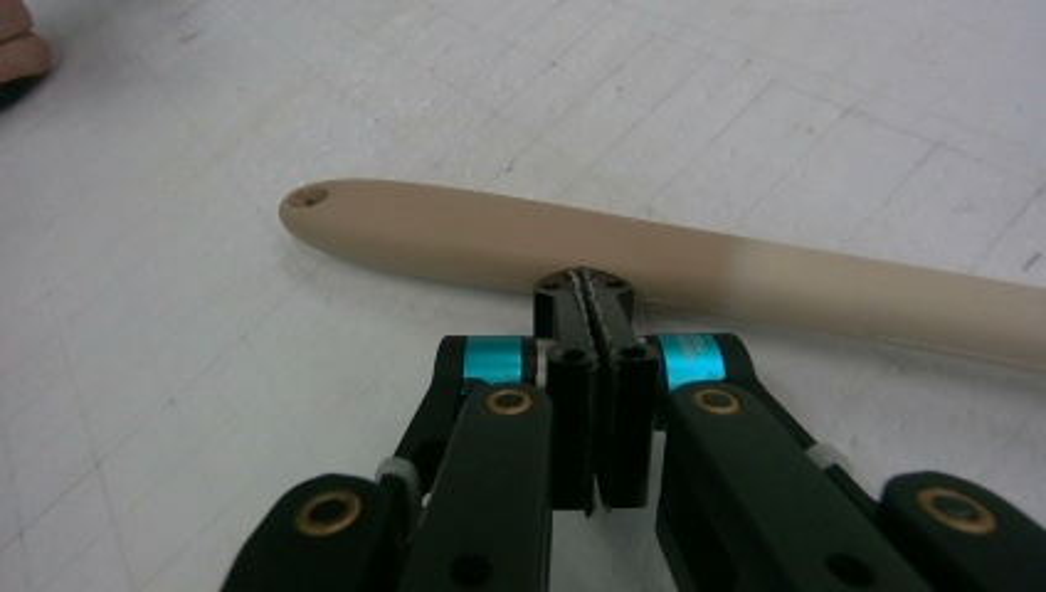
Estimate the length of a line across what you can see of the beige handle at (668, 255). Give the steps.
Real size ≈ 1.3 cm
Edge pixels: (660, 302), (673, 229)
Size in the image = √((673 - 660)² + (302 - 229)²) = 74 px
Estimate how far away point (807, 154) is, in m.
0.121
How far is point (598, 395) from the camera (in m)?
0.076
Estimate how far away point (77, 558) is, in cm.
12.8
